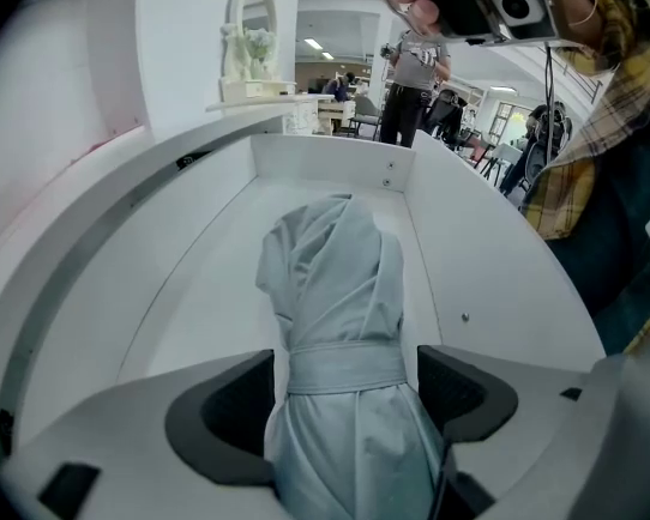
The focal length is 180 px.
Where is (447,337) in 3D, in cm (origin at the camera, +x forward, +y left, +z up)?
(13.0, -10.7, -6.9)

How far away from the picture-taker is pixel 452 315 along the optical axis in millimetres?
130

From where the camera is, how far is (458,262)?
13.2cm

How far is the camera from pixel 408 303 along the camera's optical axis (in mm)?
163

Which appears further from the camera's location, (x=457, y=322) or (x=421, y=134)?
(x=421, y=134)

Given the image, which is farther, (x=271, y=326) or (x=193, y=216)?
(x=193, y=216)

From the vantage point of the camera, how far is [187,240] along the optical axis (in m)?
0.202

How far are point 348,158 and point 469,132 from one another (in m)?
3.498

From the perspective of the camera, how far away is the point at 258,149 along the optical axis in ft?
0.965

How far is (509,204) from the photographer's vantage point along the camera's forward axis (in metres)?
0.081

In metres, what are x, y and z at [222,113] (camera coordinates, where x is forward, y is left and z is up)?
(0.212, 0.158, 0.216)

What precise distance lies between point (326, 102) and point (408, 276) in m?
1.358

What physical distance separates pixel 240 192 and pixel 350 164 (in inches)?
7.71

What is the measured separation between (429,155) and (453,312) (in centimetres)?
20.5

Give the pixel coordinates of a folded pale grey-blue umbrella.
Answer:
(333,351)

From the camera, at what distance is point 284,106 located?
23.7 centimetres

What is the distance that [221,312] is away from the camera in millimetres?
153

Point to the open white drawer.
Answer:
(320, 155)

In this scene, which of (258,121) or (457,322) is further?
(258,121)
